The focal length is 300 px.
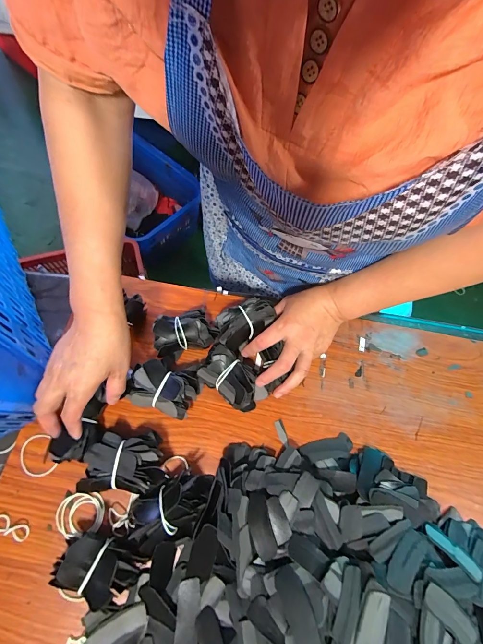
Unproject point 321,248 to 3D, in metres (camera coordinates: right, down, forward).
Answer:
(0.092, -0.085, 0.344)

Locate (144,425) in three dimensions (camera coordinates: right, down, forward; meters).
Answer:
(-0.139, 0.148, 0.427)

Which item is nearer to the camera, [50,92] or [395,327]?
[50,92]

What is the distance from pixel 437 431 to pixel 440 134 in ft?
1.425

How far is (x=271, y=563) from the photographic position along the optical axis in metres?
0.339

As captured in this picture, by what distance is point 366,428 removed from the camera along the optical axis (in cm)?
44.3

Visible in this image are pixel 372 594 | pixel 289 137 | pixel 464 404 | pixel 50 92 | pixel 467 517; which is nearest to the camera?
pixel 289 137

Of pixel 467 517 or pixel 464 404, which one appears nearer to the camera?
pixel 467 517

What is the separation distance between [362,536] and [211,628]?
7.81 inches

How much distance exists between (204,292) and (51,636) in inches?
18.47

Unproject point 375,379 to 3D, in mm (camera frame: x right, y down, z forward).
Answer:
(212, 91, 470)

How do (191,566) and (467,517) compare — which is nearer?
(191,566)

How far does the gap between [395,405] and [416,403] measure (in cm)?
3.3

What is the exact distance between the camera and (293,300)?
0.427 m

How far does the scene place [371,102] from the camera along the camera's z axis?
159 mm

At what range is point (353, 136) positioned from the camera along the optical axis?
182 millimetres

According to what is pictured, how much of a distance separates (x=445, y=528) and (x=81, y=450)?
1.582ft

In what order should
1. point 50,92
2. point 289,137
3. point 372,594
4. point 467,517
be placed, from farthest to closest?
point 467,517
point 372,594
point 50,92
point 289,137

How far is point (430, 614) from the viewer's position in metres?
0.323

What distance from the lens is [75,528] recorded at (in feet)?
1.234

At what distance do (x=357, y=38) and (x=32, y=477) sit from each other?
1.790 ft

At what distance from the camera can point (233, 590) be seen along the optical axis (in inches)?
13.14

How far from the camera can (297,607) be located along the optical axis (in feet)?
1.008
